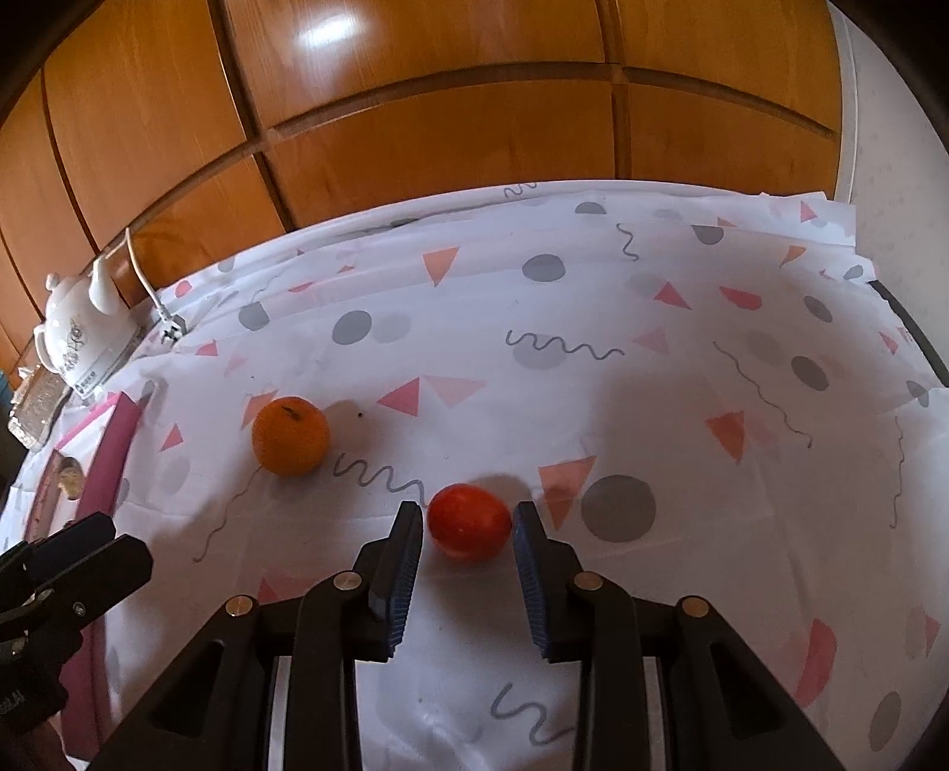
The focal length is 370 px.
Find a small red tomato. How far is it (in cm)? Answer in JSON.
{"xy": [470, 521], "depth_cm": 11.6}
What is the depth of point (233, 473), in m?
0.175
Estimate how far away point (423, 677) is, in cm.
10.1
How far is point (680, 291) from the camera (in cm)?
20.6
